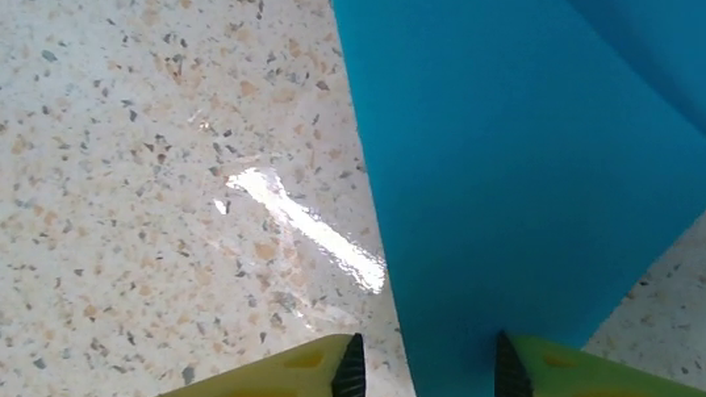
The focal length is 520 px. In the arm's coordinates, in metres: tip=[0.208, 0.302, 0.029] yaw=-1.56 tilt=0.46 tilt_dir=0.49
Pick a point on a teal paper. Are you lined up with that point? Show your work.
Teal paper: pixel (535, 174)
Spot straight below the gripper: (448, 325)
Error right in the picture ≈ 0.018 m
Error up in the picture ≈ 0.033 m
Picture right, in the arm's axes = (cos(yaw), sin(yaw)) = (cos(-1.56), sin(-1.56)) = (0.011, -1.000)
Picture up, in the arm's axes = (-sin(yaw), cos(yaw)) = (1.000, 0.011)
Move = error right × picture right + error up × picture up = 0.018 × (0.011, -1.000) + 0.033 × (1.000, 0.011) = (0.033, -0.018) m
Target = tip + move = (0.208, 0.302) + (0.033, -0.018) = (0.241, 0.284) m
Length of the move = √(0.033² + (-0.018)²) = 0.038 m
Lined up (within 0.02 m)? 0.038 ≥ 0.02, so no
